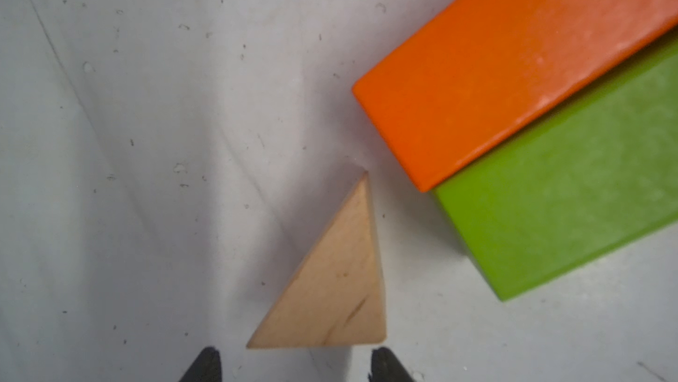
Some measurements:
the tan triangle offset from fingertips (mm)	right: 7, then up: 24, then back: 2
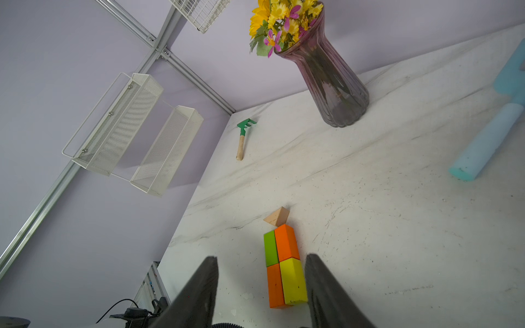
the yellow block at (292, 276) offset from fingertips (mm)	right: 55, then down: 217, then forward: 136
